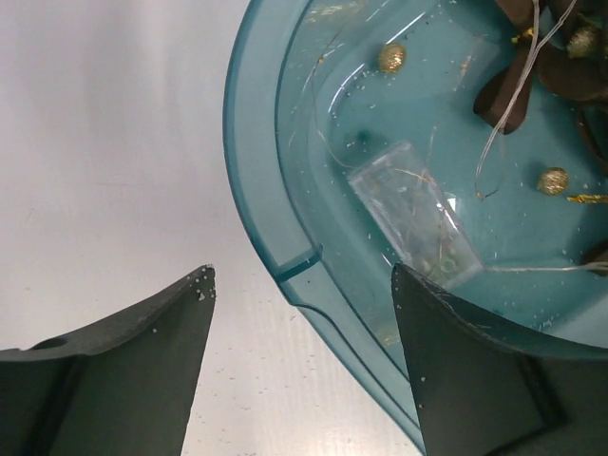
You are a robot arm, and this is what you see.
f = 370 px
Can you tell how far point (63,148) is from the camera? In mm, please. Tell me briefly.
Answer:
The estimated depth of point (63,148) from the camera is 184 mm.
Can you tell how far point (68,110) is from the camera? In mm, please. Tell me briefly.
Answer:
The estimated depth of point (68,110) from the camera is 182 mm.
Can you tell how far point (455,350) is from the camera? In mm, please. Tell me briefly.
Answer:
The estimated depth of point (455,350) from the camera is 88 mm.
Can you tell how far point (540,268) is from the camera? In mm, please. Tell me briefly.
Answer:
The estimated depth of point (540,268) from the camera is 205 mm.
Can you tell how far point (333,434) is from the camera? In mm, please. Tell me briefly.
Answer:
The estimated depth of point (333,434) from the camera is 218 mm.
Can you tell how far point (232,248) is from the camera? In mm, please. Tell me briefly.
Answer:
The estimated depth of point (232,248) from the camera is 195 mm.
